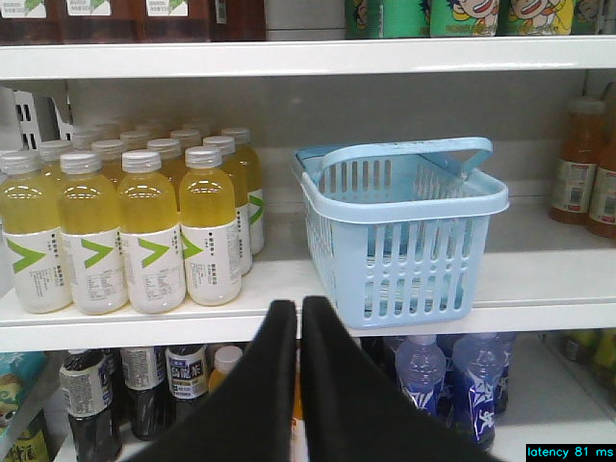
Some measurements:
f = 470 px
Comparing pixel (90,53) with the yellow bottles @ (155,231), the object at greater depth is the yellow bottles @ (155,231).
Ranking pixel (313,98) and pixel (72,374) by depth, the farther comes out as pixel (313,98).
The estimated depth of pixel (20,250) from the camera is 525 mm.
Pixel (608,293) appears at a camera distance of 579 mm.
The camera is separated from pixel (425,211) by 445 mm.
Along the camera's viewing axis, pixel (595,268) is 640 mm out.
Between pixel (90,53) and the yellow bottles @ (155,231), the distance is 189 mm.
